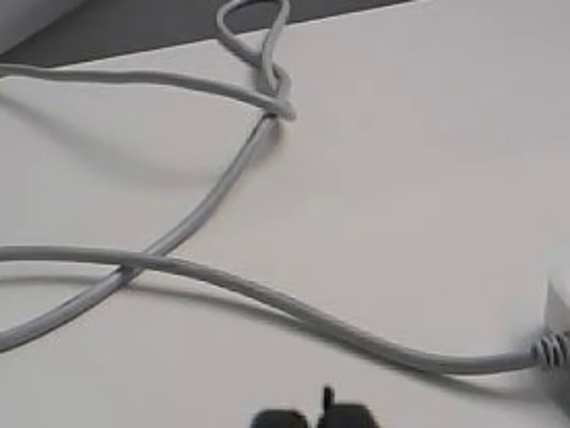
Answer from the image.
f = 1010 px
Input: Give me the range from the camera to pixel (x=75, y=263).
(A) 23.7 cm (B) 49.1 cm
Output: (B)
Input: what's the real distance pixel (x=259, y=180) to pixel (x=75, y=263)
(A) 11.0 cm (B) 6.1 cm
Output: (A)
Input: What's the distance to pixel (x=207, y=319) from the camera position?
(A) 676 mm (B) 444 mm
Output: (B)
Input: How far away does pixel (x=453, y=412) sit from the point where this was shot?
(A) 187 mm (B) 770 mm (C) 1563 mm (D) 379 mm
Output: (D)
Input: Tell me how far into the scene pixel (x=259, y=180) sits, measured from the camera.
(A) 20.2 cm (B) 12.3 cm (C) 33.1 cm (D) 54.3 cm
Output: (D)
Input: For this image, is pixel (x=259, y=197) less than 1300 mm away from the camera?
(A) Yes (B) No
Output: (A)
